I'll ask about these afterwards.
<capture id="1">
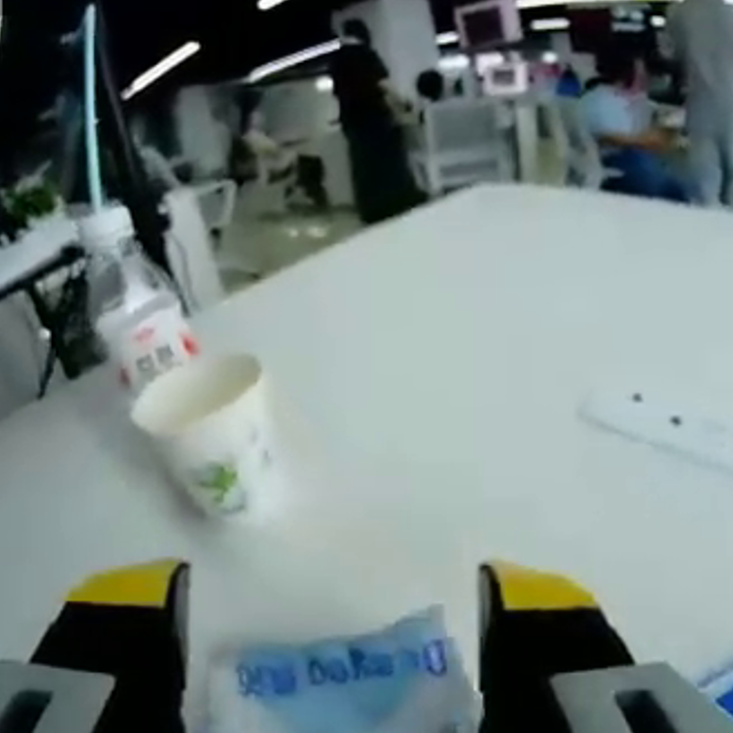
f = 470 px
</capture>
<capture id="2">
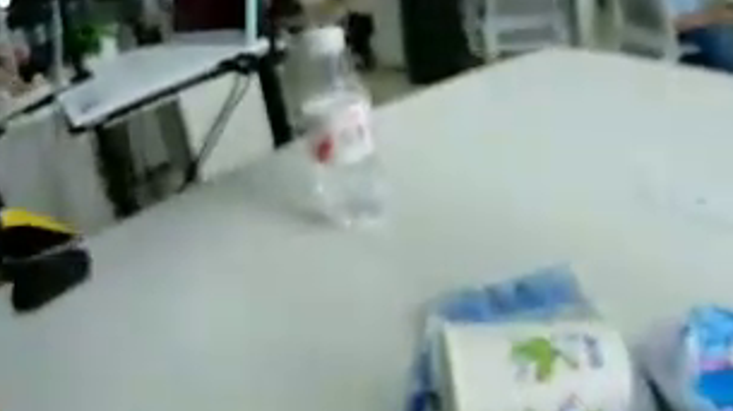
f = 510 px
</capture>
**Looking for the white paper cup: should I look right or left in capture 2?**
right

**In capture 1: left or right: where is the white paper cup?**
left

